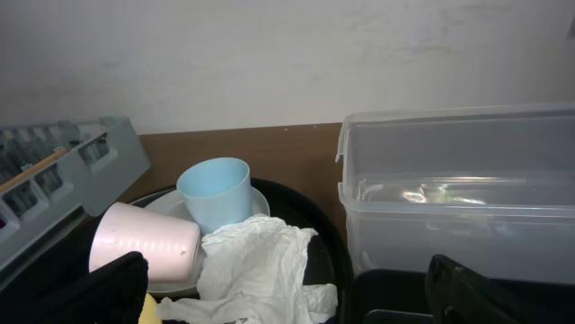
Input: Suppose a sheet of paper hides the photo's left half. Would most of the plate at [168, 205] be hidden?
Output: yes
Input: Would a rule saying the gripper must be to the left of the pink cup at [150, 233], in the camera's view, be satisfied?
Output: no
